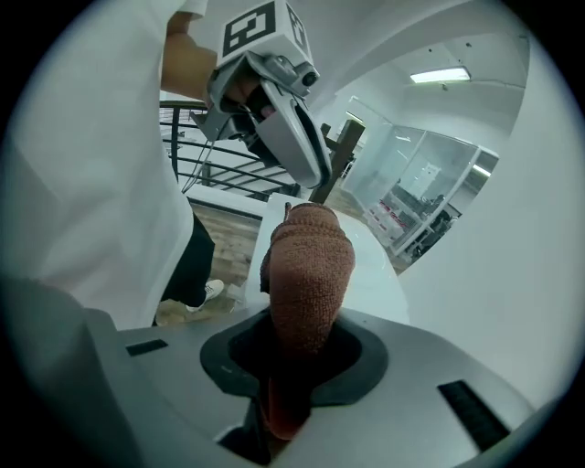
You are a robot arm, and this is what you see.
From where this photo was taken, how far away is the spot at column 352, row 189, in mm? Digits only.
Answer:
3989
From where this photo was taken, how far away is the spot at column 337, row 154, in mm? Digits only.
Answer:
1164
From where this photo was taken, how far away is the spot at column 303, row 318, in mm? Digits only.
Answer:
66
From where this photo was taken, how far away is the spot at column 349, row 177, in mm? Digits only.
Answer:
3769
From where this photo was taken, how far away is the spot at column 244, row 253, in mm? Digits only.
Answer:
1254
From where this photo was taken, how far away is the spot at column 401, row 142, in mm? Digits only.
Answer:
2405
